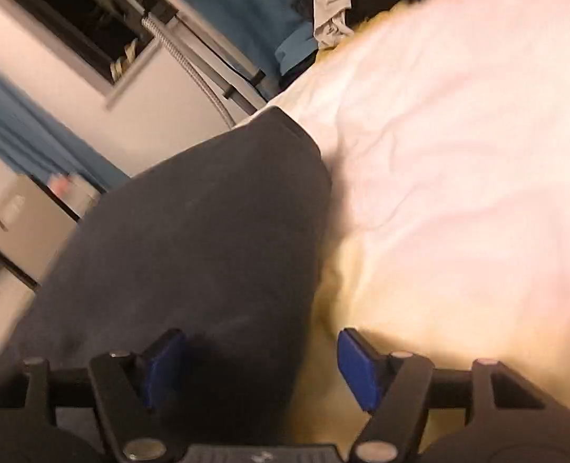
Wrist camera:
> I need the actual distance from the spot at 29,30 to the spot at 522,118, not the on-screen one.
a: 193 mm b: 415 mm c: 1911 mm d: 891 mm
c: 1911 mm
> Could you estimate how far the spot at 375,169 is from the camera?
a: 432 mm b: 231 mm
b: 231 mm
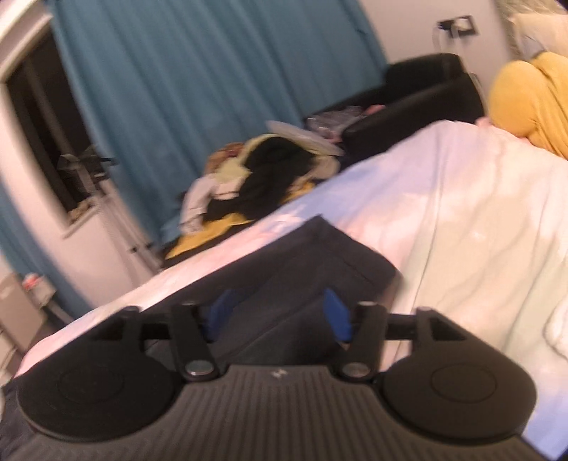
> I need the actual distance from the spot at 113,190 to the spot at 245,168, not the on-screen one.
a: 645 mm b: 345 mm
a: 645 mm
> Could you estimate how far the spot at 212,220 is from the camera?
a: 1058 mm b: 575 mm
a: 1058 mm
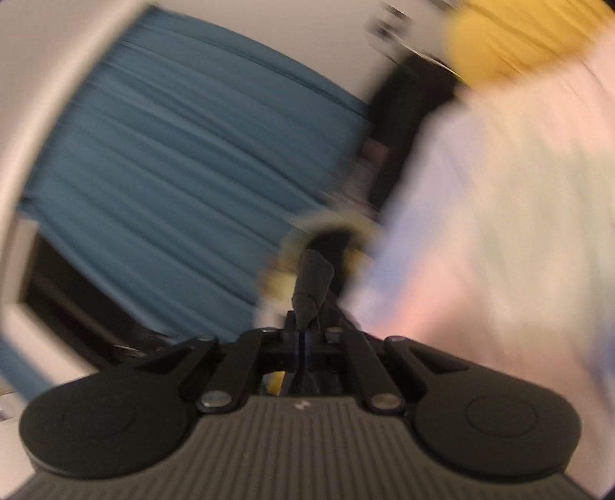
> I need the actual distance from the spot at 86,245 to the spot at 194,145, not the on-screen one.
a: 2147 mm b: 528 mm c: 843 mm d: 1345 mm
c: 843 mm
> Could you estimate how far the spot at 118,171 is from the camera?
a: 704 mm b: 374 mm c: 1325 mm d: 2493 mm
c: 1325 mm
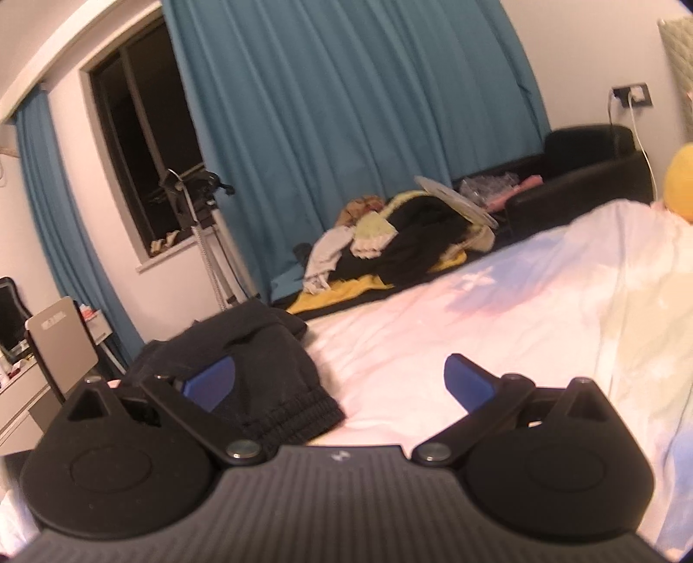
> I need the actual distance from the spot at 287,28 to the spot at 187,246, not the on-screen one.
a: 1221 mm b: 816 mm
a: 1221 mm
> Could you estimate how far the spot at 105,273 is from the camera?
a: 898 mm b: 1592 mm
b: 1592 mm
